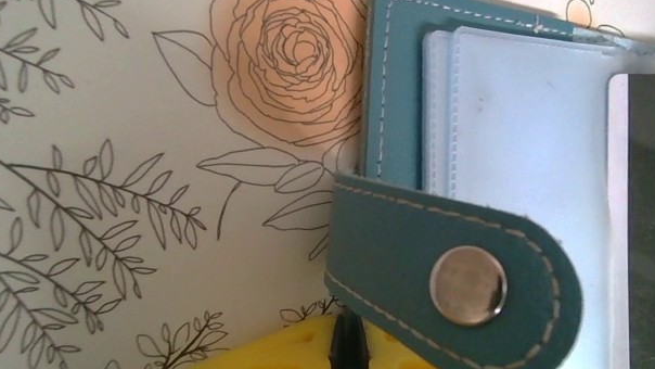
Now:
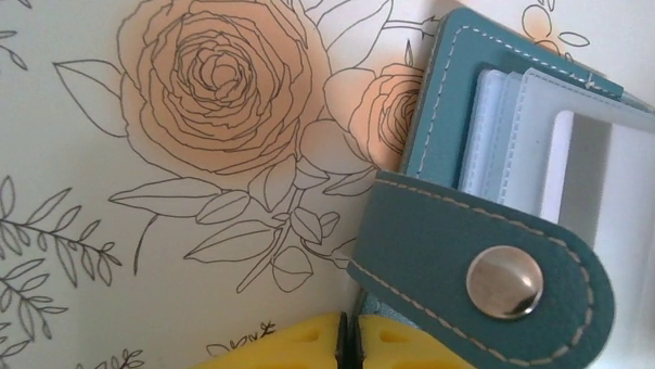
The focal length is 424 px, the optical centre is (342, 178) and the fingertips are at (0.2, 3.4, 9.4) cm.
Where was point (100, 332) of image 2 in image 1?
[184, 294]
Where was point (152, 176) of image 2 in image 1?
[237, 144]
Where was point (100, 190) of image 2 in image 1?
[189, 156]
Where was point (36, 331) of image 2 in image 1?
[127, 290]
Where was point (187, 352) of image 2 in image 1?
[261, 316]
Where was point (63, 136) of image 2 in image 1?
[158, 102]
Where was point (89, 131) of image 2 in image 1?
[182, 99]
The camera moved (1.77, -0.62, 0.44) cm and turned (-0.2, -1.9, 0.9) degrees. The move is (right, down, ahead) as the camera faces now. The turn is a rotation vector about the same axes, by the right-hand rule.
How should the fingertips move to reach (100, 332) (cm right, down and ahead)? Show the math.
Match in image 1: (184, 294)
Lens distortion: small
Without the rotation = (184, 294) rotated by (0.2, 1.9, -0.9) degrees = (202, 293)
Parallax in x = 202 - 100 = 102 px
Pixels from centre = 202 - 342 = -140 px
Depth = (focal length · move right - pixels from centre · move ahead) / parallax = (424 · 1.77 - (-140) · 0.44) / 102 = (750.48 - (-61.6)) / 102 = 812.08 / 102 = 8.0 cm
Right of the camera = (x - centre x) · depth / focal length = (100 - 342) · 8.0 / 424 = -4.6 cm
Down from the camera = (y - centre y) · depth / focal length = (332 - 178) · 8.0 / 424 = 2.9 cm
From the fingertips = (right, down, depth) - fingertips = (-4.6, 2.9, 8.0) - (0.2, 3.4, 9.4) = (-4.8, -0.5, -1.4) cm
Between the fingers? maybe
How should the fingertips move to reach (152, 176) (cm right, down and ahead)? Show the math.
Match in image 1: (237, 144)
Lens distortion: small
Without the rotation = (237, 144) rotated by (0.2, 1.9, -0.9) degrees = (251, 144)
Parallax in x = 251 - 152 = 99 px
Pixels from centre = 251 - 342 = -91 px
Depth = (focal length · move right - pixels from centre · move ahead) / parallax = (424 · 1.77 - (-91) · 0.44) / 99 = (750.48 - (-40.04)) / 99 = 790.52 / 99 = 8.0 cm
Right of the camera = (x - centre x) · depth / focal length = (152 - 342) · 8.0 / 424 = -3.6 cm
Down from the camera = (y - centre y) · depth / focal length = (176 - 178) · 8.0 / 424 = 0.0 cm
From the fingertips = (right, down, depth) - fingertips = (-3.6, 0.0, 8.0) - (0.2, 3.4, 9.4) = (-3.8, -3.4, -1.4) cm
Between the fingers? no
